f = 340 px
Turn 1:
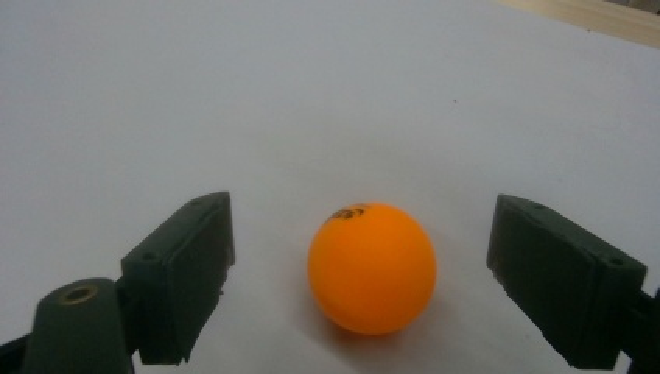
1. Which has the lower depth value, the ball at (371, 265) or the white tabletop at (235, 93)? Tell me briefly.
It looks like the ball is nearer.
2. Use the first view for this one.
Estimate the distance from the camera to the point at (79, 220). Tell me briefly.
It's about 144 millimeters away.
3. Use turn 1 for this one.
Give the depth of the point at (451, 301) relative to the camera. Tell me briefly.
Close to 127 millimeters.
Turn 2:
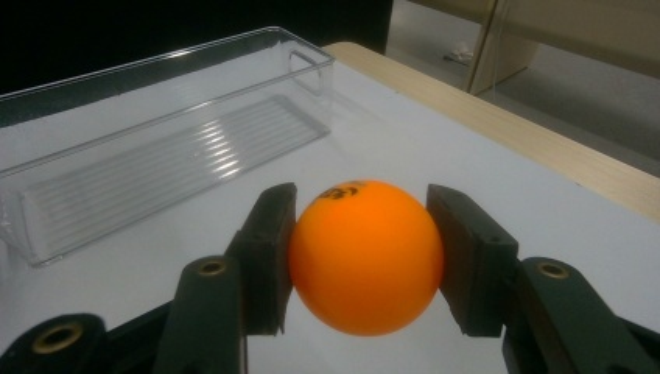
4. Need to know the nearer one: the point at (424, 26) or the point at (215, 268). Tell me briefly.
The point at (215, 268) is closer.
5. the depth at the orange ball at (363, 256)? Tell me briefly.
Close to 69 millimeters.
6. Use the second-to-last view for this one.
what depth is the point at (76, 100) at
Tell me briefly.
184 millimeters, roughly.
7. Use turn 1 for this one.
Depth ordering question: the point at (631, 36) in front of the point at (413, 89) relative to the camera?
no
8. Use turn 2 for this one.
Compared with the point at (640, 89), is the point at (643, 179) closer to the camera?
yes
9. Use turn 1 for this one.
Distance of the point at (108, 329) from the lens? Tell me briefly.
Roughly 51 millimeters from the viewpoint.
